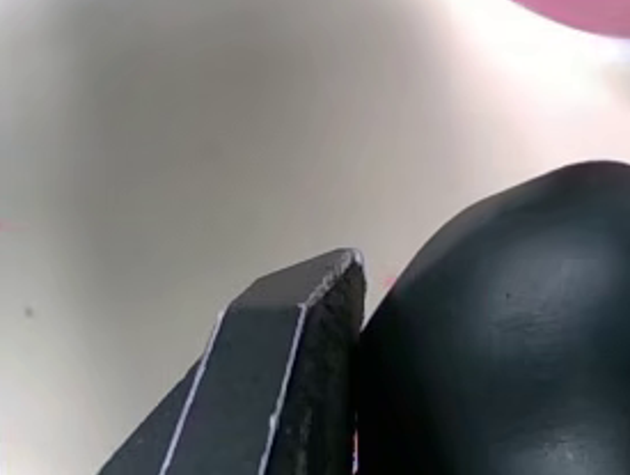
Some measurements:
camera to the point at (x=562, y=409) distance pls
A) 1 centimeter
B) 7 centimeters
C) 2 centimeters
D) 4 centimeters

B

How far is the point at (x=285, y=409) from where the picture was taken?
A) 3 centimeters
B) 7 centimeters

B

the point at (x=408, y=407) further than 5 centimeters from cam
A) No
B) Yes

B

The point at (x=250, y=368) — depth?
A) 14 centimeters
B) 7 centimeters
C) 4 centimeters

B

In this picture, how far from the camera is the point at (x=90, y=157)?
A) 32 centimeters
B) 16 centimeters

A

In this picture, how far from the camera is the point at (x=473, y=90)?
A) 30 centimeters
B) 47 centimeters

A

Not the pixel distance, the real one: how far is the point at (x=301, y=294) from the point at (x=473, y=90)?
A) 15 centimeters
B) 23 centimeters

B

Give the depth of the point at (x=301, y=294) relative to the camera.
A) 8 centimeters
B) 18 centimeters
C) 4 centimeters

A

